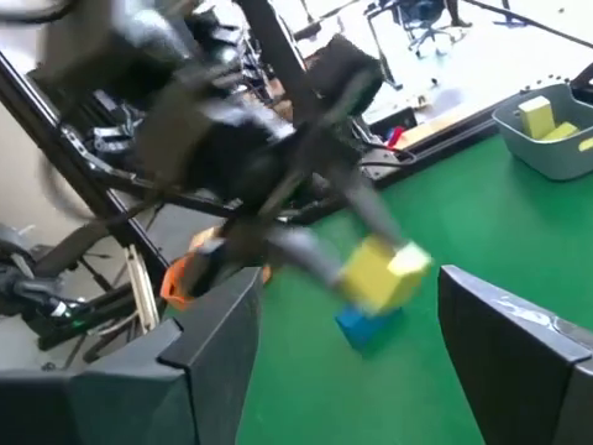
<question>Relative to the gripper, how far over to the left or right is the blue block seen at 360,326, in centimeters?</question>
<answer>3.1 cm to the right.</answer>
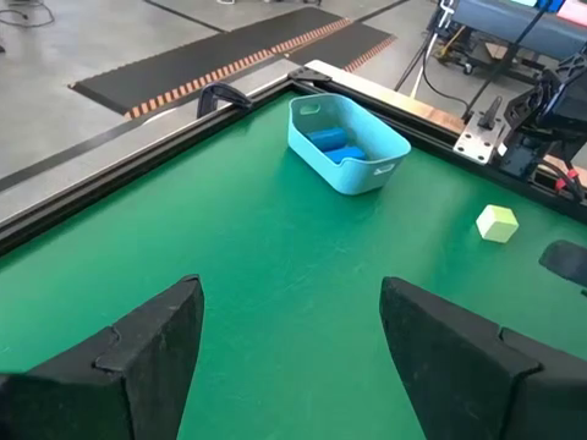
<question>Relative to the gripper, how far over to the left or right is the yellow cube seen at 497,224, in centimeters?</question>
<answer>26.8 cm to the right.</answer>
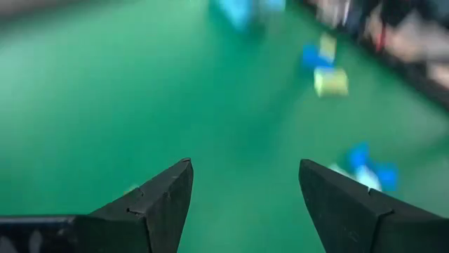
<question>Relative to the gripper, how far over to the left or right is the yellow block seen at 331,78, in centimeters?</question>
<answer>19.6 cm to the right.</answer>
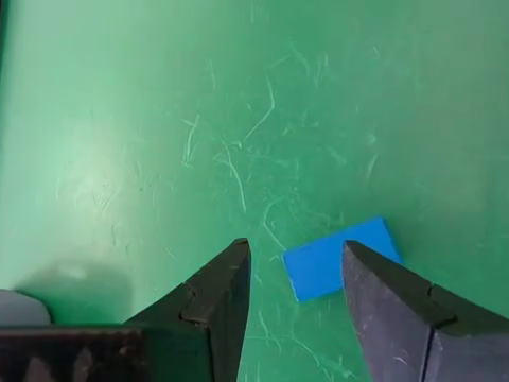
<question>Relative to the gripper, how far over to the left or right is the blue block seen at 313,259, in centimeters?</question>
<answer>1.6 cm to the right.</answer>
